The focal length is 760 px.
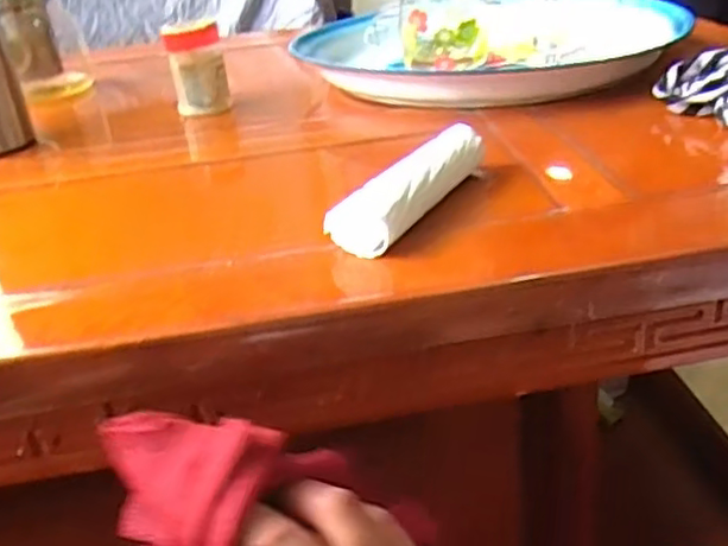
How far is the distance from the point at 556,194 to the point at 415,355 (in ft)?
0.43

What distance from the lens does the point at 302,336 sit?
347 millimetres

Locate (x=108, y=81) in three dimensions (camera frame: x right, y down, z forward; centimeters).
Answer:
(-42.0, -31.6, 128.1)

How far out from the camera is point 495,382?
38.0cm

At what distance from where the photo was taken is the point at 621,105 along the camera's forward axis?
568mm

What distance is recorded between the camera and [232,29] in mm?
1275

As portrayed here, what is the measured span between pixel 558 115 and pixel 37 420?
0.41 m

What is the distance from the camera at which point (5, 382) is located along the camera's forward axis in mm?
339

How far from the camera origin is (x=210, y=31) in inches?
25.83

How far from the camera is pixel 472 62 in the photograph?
623 mm

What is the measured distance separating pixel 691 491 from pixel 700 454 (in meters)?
0.04

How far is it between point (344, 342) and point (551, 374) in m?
0.11

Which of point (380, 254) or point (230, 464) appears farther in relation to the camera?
point (380, 254)

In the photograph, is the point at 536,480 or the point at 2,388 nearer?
the point at 2,388

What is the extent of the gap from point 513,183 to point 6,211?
0.42 m

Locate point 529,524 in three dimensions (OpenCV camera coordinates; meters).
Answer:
(0.122, 0.185, 0.555)

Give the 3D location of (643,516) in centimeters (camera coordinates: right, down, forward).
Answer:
(30.4, 26.6, 81.5)

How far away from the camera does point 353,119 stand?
0.61m

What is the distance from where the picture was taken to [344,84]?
648 millimetres

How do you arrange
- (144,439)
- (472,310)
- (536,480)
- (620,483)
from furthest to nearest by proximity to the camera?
(620,483)
(536,480)
(472,310)
(144,439)

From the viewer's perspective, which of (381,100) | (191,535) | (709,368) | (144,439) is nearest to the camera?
(191,535)

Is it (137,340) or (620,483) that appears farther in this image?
(620,483)

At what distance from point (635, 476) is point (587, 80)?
17.69 inches
